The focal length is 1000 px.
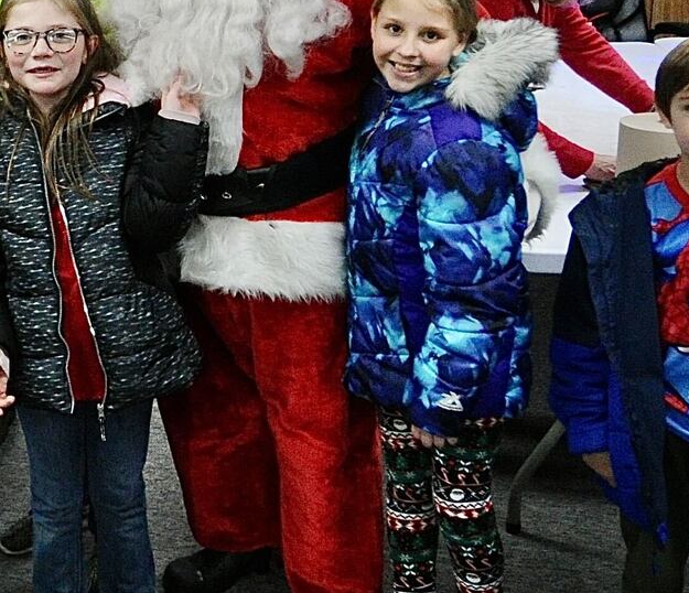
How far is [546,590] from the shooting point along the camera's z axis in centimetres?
202

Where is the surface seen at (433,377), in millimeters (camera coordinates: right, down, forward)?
(122, 111, 1421)

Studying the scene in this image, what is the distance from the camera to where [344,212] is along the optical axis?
5.17 feet

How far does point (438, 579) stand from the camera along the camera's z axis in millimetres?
2028

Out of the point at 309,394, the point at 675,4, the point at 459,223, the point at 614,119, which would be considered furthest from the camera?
the point at 675,4

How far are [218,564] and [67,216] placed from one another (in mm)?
833

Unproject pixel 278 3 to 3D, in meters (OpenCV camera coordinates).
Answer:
(-0.10, -0.44, 1.47)

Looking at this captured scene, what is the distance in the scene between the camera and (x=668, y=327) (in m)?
1.44

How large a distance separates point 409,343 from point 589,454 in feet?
1.01

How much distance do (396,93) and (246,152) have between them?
0.26m

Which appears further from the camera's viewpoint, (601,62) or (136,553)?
(601,62)

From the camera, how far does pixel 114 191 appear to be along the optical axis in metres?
1.46

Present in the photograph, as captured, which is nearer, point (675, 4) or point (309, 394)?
point (309, 394)

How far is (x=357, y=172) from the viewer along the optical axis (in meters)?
1.48

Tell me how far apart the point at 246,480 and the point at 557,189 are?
75cm

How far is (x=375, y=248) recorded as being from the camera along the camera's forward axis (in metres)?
1.46

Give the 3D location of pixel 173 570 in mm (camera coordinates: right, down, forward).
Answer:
(-330, 524, 1951)

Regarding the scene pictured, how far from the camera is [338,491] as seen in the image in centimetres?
166

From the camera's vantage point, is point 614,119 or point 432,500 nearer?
point 432,500

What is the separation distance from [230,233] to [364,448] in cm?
43

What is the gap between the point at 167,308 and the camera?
1540mm

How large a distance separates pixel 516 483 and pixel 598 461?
660 mm

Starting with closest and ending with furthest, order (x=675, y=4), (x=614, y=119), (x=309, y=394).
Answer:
1. (x=309, y=394)
2. (x=614, y=119)
3. (x=675, y=4)
